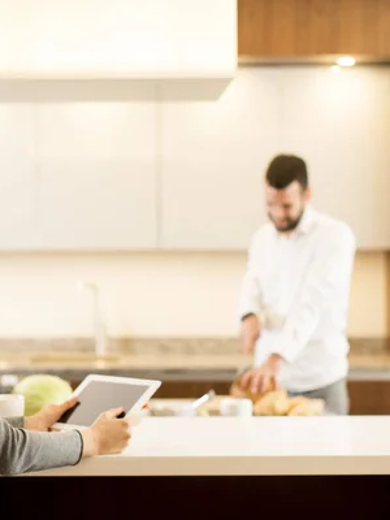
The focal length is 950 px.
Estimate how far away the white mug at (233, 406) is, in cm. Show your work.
Edges: (218, 406), (252, 407)
Real size ~ 9.7 cm
Apparent size = sqrt((252 - 218)**2 + (407 - 406)**2) = 34 px
Distance from the camera = focal length * real size / apparent size = 950 * 9.7 / 34 = 271.0 cm
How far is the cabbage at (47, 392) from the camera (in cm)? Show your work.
Edges: (24, 411), (73, 390)
Real size ~ 14.3 cm
Apparent size = sqrt((73 - 24)**2 + (411 - 390)**2) = 53 px
Distance from the camera = focal length * real size / apparent size = 950 * 14.3 / 53 = 256.3 cm
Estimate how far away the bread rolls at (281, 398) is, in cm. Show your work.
Edges: (231, 395), (324, 403)
Real size ~ 27.8 cm
Apparent size = sqrt((324 - 231)**2 + (403 - 395)**2) = 93 px
Distance from the camera = focal length * real size / apparent size = 950 * 27.8 / 93 = 284.0 cm
